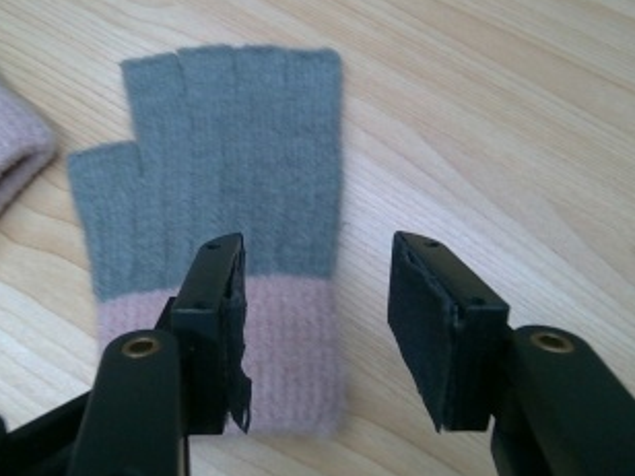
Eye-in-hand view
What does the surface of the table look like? It is pale wood with fine streaky grain lines running across it.
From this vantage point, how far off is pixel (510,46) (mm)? 205
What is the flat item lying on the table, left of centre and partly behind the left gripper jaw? A fingerless knitted glove
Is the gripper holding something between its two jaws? No, the gap is empty
